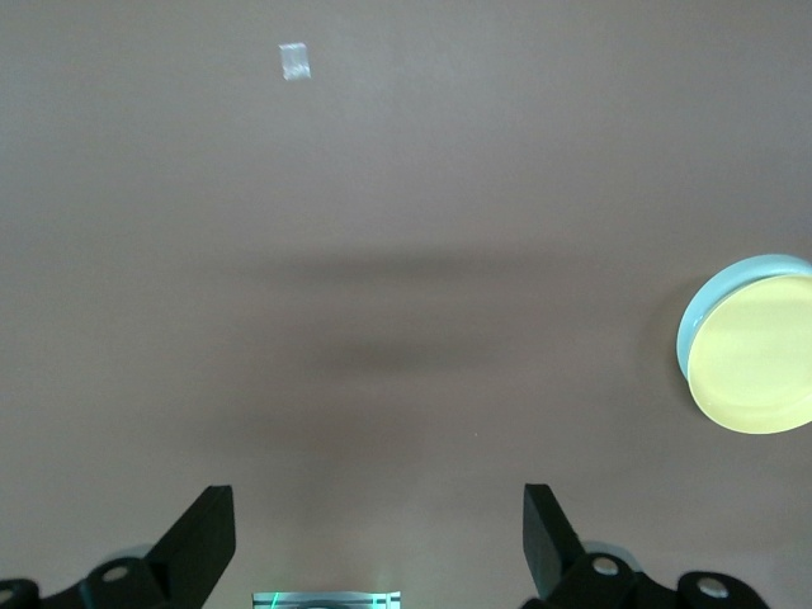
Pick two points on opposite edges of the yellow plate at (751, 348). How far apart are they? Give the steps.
Physical size ≈ 17.2 cm
Opposite edges: (749, 286), (749, 433)
Size in the image = 433 − 286 = 147 px
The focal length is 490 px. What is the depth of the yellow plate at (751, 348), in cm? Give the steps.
Depth = focal length × physical size / size in the image = 490 × 17.2 / 147 = 57.3 cm
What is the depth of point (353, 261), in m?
0.519
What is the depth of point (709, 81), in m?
0.472
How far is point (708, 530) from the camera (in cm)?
65.0
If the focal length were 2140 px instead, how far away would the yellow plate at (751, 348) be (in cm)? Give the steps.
Depth = focal length × physical size / size in the image = 2140 × 17.2 / 147 = 250.4 cm
